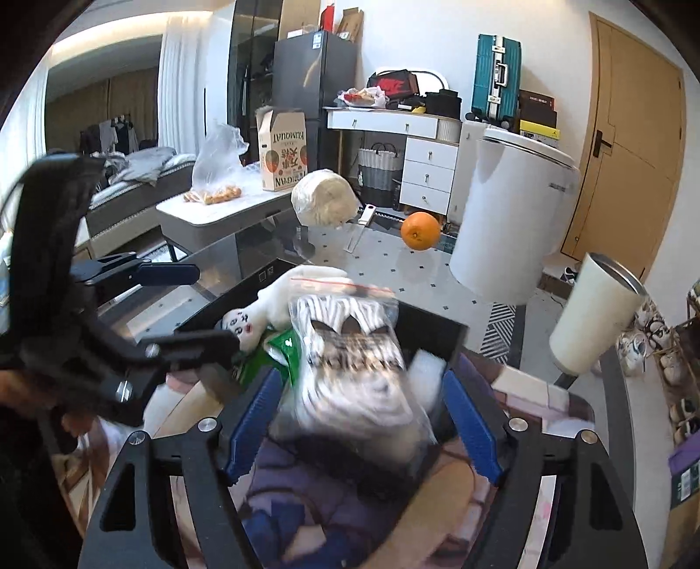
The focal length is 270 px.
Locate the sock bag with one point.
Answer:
(350,363)

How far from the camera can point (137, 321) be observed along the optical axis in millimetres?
255

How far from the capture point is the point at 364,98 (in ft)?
4.862

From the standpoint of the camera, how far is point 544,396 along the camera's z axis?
0.712 feet

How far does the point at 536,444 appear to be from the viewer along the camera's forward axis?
0.198 feet

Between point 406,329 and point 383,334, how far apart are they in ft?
0.196

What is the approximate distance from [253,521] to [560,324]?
0.348m

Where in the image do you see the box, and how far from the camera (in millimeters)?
[437, 332], 195 millimeters

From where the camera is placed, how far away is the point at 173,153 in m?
1.439

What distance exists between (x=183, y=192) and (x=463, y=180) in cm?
181.5

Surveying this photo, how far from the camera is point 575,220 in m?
1.510

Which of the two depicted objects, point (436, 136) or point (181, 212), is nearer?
point (181, 212)

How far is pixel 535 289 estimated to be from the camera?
0.348 meters

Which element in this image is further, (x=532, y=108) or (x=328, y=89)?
(x=328, y=89)

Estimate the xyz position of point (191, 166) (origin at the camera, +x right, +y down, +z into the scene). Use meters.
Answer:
(-1.146, -0.909, 1.352)

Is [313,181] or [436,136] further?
[436,136]

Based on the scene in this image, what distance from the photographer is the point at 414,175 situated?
1.621 metres

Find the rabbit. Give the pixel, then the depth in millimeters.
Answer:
(271, 310), 190 millimeters

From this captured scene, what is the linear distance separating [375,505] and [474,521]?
74 mm

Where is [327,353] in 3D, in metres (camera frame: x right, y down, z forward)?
(-0.018, 0.025, 0.134)
